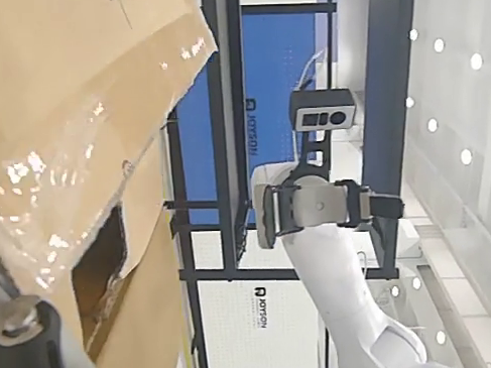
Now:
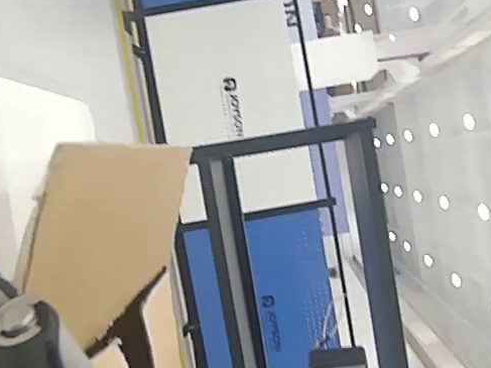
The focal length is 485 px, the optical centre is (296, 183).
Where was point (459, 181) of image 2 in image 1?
[459, 25]
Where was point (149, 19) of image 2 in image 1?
out of view
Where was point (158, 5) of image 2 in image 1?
out of view
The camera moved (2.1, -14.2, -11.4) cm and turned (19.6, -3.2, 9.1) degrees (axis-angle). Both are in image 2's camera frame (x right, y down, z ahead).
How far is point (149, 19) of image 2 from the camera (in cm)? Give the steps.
Match in image 1: out of view, so can't triangulate
Estimated depth ≈ 315.6 cm
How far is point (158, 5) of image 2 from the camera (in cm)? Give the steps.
Match in image 1: out of view, so can't triangulate
Estimated depth ≈ 314.9 cm
